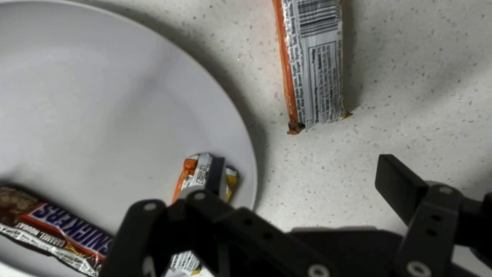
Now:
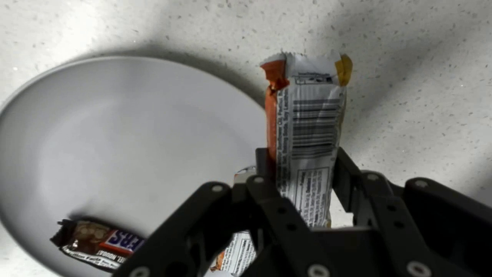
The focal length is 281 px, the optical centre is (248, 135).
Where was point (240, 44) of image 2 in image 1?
[207, 14]
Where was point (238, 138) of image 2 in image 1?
[194, 119]
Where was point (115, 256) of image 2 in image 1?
[38, 231]
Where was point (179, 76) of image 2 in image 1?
[133, 36]
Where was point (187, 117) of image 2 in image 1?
[139, 86]
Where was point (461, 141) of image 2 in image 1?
[424, 158]
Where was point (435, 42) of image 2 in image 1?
[411, 47]
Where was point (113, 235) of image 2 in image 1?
[40, 208]
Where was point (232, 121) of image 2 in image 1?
[188, 98]
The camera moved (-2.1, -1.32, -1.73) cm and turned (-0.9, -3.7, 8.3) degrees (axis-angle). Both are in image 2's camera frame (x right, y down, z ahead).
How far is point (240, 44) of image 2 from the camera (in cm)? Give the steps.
In image 1: (207, 14)
Lens distortion: small
With the camera's turn undone = (207, 14) rotated by (0.9, 3.7, -8.3) degrees = (208, 16)
Disparity in x = 208 - 240 = -32 px
Pixels from centre = 208 - 248 = -40 px
Depth = (focal length × move right - pixels from centre × move ahead) / disparity = (281 × (-2.1) - (-40) × (-1.73)) / (-32) = (-590.1 - 69.2) / (-32) = -659.3 / (-32) = 20.6 cm
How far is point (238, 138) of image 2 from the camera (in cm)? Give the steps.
In image 1: (194, 119)
Lens distortion: small
With the camera's turn undone = (194, 119) rotated by (0.9, 3.7, -8.3) degrees = (210, 121)
Disparity in x = 210 - 238 = -28 px
Pixels from centre = 210 - 248 = -38 px
Depth = (focal length × move right - pixels from centre × move ahead) / disparity = (281 × (-2.1) - (-38) × (-1.73)) / (-28) = (-590.1 - 65.74) / (-28) = -655.84 / (-28) = 23.4 cm
